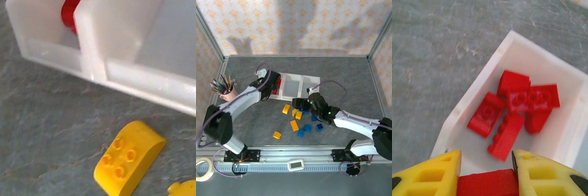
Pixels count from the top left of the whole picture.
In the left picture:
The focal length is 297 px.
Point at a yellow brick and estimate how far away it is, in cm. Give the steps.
Pixel: (128, 160)
Edges: (105, 191), (149, 127)
Size in the image = √((149 - 105)² + (191 - 127)²) = 78 px
Real size ≈ 6.1 cm
Depth = focal length · real size / size in the image = 297 · 6.1 / 78 = 23.2 cm
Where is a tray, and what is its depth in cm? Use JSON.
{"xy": [150, 81], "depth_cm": 22.4}
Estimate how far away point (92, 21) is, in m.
0.233
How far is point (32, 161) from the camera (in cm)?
30.5
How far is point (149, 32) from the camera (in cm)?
29.4
